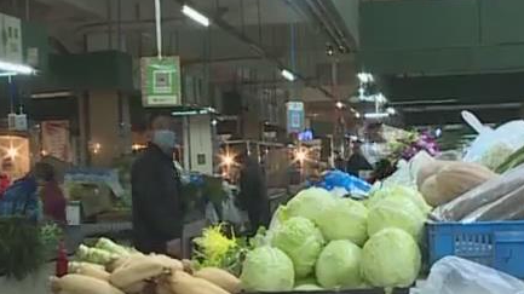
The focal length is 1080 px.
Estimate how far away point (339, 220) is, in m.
3.742
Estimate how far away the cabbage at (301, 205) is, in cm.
382.4
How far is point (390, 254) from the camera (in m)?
3.559
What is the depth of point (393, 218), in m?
3.744
